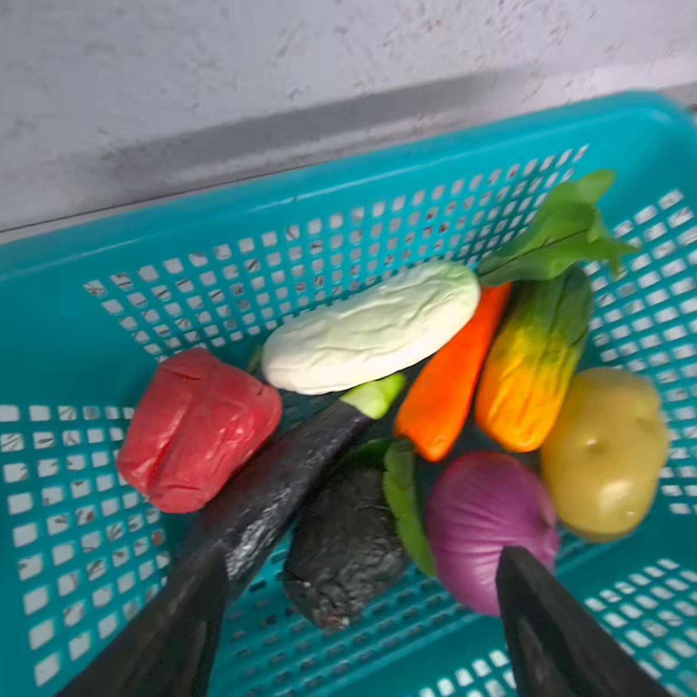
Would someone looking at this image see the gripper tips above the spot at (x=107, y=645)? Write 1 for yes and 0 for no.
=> 1
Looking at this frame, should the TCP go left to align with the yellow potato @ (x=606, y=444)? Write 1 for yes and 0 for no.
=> 0
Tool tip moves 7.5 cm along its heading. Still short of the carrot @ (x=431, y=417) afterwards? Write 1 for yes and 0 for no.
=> 1
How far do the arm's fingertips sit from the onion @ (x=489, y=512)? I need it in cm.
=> 11.5 cm
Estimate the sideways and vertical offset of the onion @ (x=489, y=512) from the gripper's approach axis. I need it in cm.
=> right: 6.3 cm, down: 6.4 cm
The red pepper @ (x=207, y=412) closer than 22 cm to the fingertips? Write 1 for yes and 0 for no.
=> 1
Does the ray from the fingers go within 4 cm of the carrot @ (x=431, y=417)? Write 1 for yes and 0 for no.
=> 0
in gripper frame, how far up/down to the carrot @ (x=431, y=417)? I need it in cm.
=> down: 4.4 cm
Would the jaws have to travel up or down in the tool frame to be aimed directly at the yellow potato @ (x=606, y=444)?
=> down
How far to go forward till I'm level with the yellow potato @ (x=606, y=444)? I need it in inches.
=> 4.0 in
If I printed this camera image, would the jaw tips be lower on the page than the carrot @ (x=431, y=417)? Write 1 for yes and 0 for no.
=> 1
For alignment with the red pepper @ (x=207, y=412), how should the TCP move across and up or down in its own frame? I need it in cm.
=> left: 7.4 cm, down: 2.6 cm
